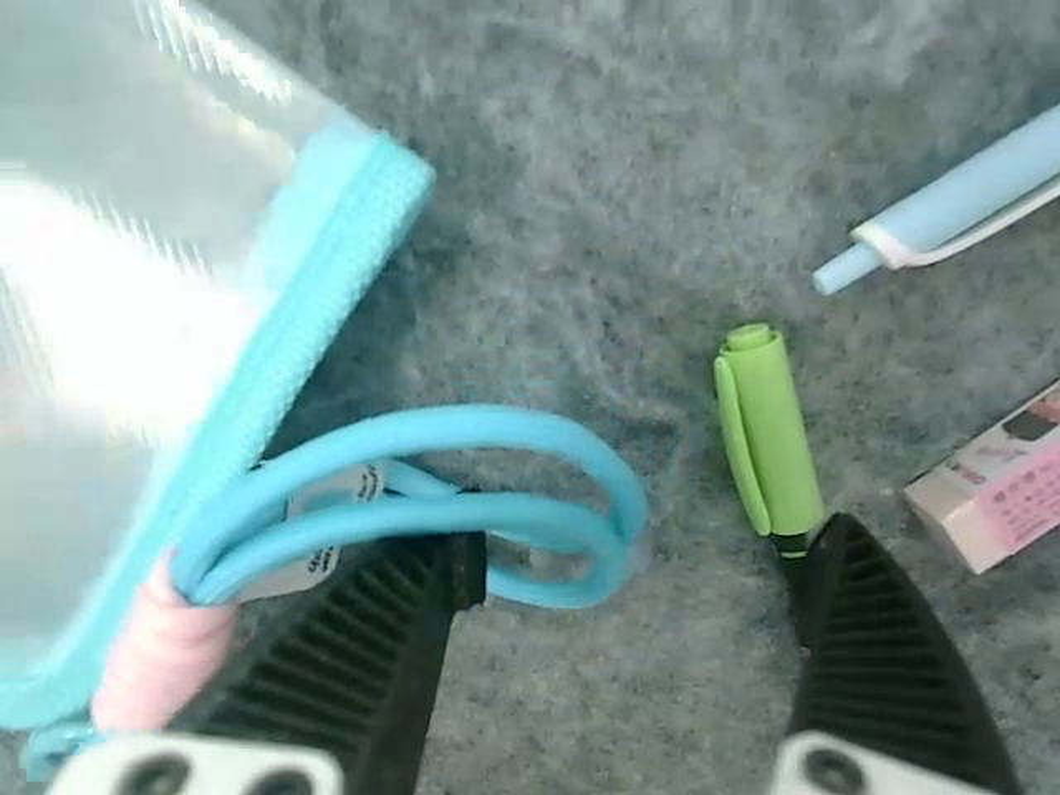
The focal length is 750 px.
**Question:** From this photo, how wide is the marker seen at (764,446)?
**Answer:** 15 millimetres

